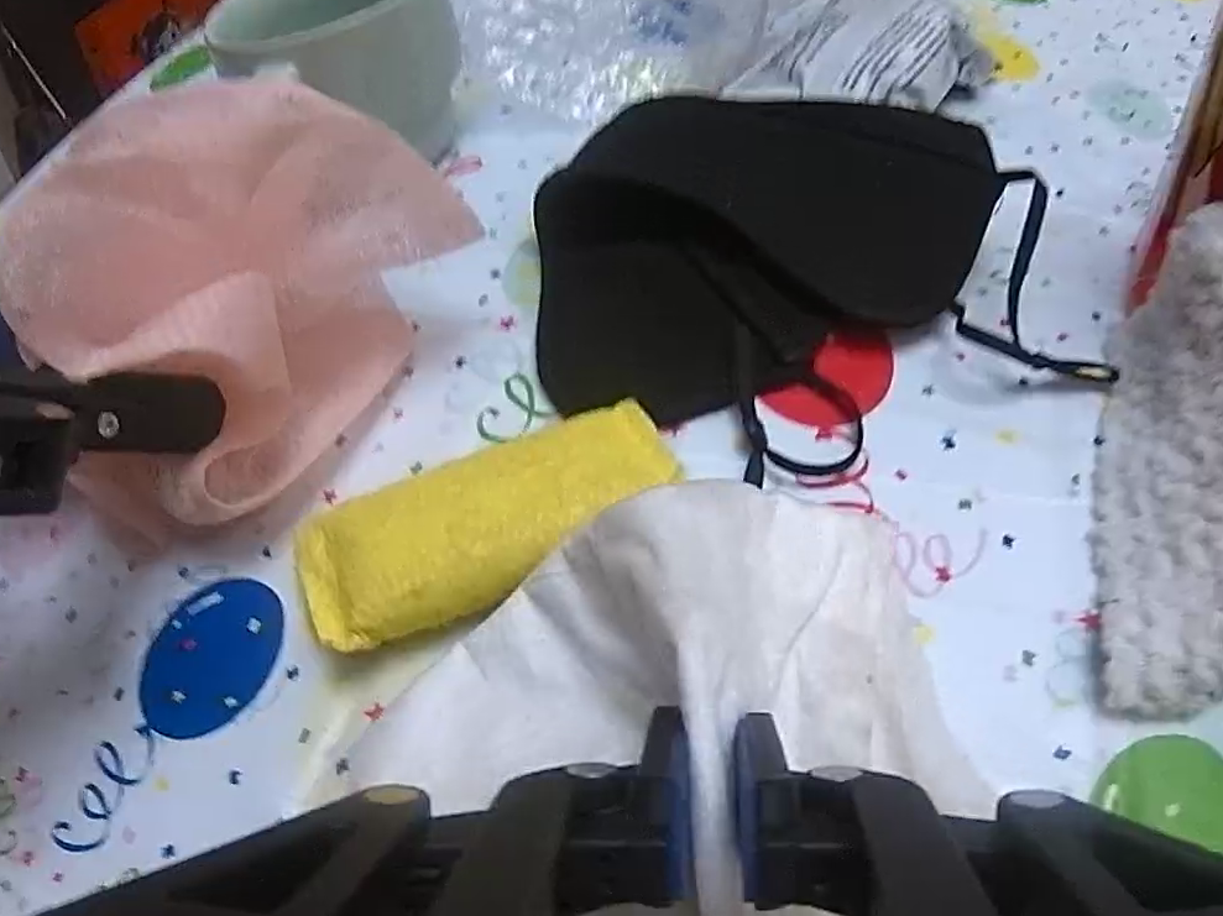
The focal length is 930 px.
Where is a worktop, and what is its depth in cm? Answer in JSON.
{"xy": [119, 687], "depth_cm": 18.9}
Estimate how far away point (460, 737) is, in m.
0.16
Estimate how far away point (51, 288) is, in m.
0.15
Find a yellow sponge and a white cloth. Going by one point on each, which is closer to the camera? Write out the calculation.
Yellow sponge: at (477, 539), depth ≈ 18.9 cm
White cloth: at (737, 613), depth ≈ 15.1 cm
Comparison: 15.1 < 18.9
Answer: white cloth
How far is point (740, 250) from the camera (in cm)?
25.3
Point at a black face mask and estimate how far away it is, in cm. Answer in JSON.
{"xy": [774, 230], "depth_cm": 24.7}
